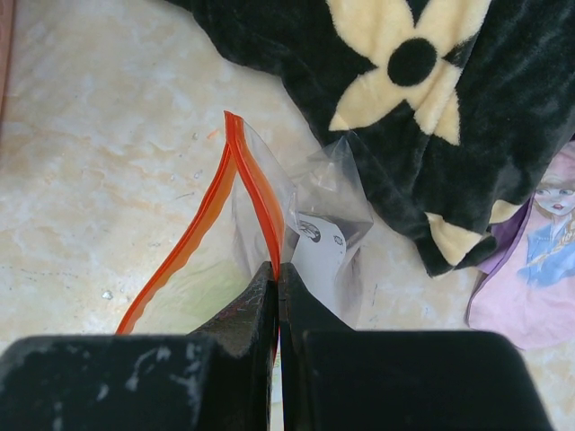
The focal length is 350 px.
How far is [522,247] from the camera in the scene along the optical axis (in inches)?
14.92

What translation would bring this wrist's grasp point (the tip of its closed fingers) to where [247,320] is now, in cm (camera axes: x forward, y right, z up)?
(-6.5, -0.6, -0.4)

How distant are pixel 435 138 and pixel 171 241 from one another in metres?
0.256

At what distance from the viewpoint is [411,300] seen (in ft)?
1.286

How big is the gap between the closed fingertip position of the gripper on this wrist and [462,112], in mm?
194

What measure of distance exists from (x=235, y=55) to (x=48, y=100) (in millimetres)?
185

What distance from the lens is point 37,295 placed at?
12.77 inches

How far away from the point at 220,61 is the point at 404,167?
21.5 centimetres

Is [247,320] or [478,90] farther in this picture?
[478,90]

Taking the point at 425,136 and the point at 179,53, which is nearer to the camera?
the point at 425,136

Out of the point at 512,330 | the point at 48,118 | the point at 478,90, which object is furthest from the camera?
the point at 512,330

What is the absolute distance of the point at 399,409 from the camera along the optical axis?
0.098 feet

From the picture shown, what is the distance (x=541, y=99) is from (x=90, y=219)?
0.388 meters

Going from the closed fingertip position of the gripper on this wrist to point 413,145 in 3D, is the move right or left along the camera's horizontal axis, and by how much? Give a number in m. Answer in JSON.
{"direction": "right", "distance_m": 0.104}

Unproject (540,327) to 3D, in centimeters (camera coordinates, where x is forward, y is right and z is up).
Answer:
(41.1, 29.9, -12.9)

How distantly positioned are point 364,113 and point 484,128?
0.091m

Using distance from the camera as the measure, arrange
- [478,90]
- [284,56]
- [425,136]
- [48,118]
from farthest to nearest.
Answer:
1. [48,118]
2. [284,56]
3. [425,136]
4. [478,90]

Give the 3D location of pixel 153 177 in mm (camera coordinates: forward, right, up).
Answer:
(346, -132, 41)

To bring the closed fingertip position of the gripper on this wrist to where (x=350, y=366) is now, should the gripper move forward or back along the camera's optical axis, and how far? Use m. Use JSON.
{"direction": "back", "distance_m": 0.117}

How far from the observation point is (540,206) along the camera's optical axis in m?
0.385

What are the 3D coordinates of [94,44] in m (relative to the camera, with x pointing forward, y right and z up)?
(0.339, -0.188, 0.170)

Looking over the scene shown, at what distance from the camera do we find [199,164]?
0.355m

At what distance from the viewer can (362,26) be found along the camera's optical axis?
24.1 cm

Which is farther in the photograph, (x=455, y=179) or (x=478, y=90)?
(x=455, y=179)

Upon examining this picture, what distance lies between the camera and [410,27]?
233 millimetres

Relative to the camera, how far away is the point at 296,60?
306 mm

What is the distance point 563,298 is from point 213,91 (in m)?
0.463
